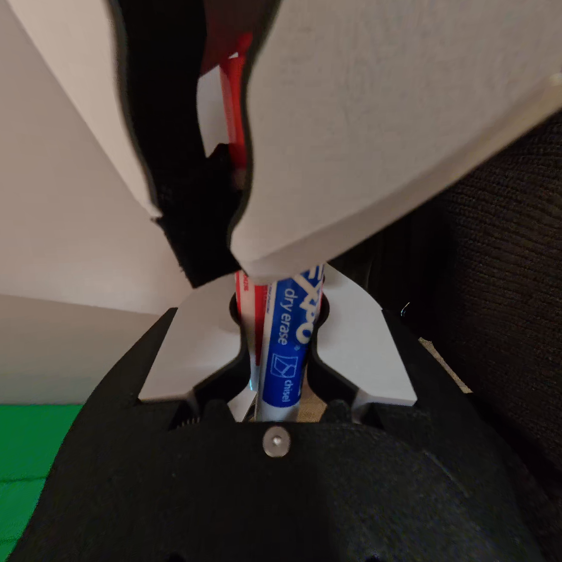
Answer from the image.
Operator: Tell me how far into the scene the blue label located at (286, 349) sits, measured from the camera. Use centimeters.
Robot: 8 cm
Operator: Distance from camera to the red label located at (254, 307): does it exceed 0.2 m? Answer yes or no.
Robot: No
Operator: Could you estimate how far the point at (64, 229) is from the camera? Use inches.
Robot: 5 in
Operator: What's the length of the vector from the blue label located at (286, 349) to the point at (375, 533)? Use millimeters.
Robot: 47 mm
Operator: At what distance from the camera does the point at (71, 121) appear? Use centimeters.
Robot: 11 cm
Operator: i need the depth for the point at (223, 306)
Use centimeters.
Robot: 9 cm
